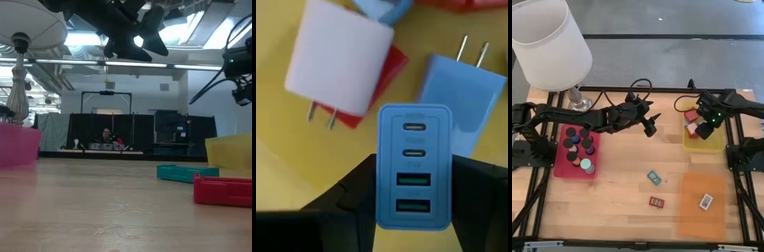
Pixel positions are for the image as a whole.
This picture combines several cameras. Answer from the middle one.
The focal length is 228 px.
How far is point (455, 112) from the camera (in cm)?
13.2
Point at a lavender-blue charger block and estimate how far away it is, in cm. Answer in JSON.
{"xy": [459, 94], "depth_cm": 12.9}
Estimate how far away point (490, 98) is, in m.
0.129
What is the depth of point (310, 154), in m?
0.177
